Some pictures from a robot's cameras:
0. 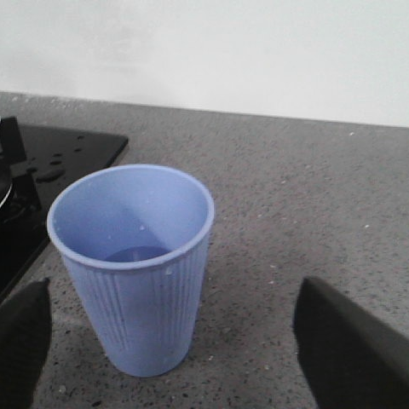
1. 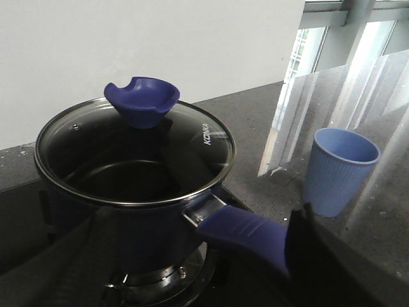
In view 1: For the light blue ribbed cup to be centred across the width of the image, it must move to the left.
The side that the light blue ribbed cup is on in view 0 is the left.
